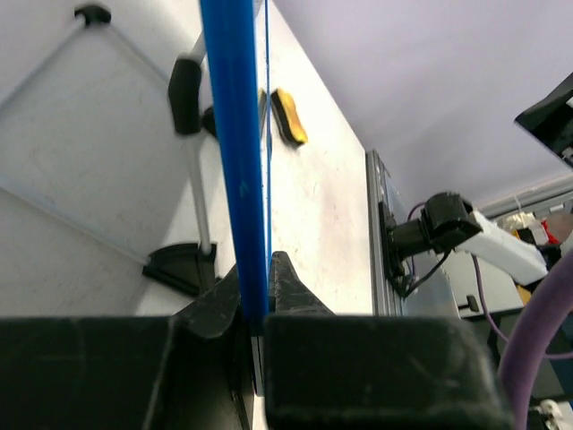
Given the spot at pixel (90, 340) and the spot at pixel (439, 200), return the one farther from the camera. the spot at pixel (439, 200)
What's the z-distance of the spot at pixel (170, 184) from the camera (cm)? approximately 23.7 cm
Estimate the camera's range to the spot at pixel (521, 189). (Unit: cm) approximately 86.0 cm
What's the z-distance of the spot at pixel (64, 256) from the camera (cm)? approximately 16.1 cm
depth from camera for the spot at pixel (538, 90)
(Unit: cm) approximately 71.3 cm
